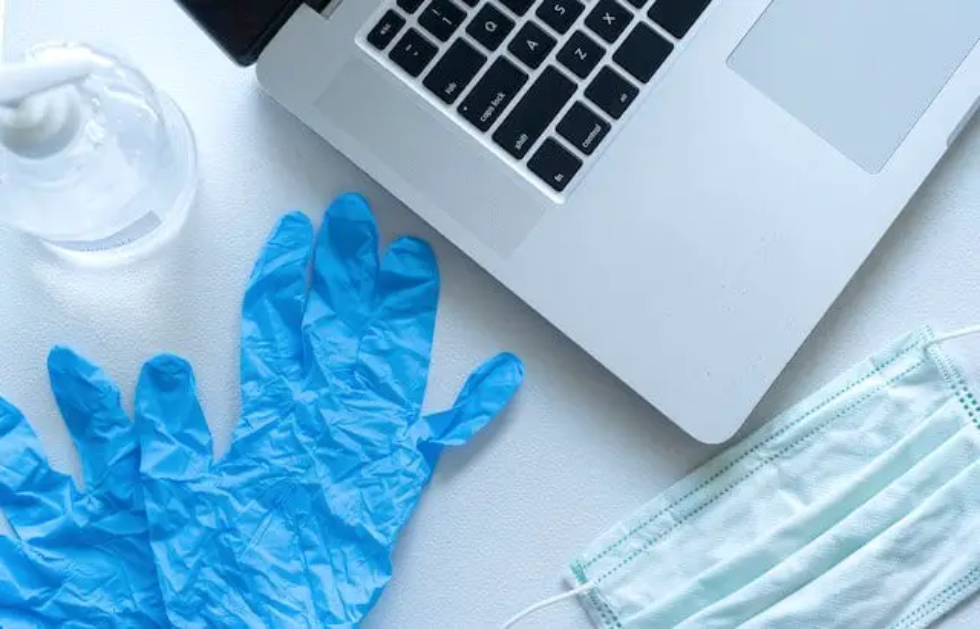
Is the black keyboard key at 535,112 in excess of 40 cm from the lens? Reply YES or NO.
YES

What's the range from the camera to the blue glove finger at 274,316? Reply in plain English.
About 79.5 cm from the camera.

Compute the depth of the blue glove thumb at 472,404 in camera coordinates. Reply in plain English.
That's 78.5 cm.

Camera-to-point at 777,195 range? Reply in plain English.
75.4 cm or so.

distance from camera to the point at 501,219? Reply in plain English.
75.8 cm or so.

